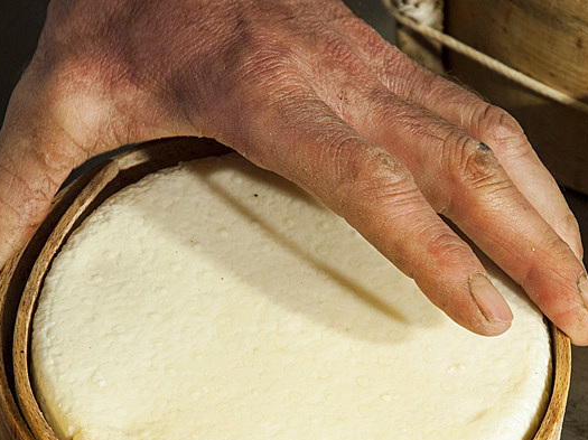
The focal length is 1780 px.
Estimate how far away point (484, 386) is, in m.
0.608
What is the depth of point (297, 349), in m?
0.613
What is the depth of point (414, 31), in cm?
83.1
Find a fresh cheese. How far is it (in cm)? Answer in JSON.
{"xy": [273, 363], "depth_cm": 60.8}
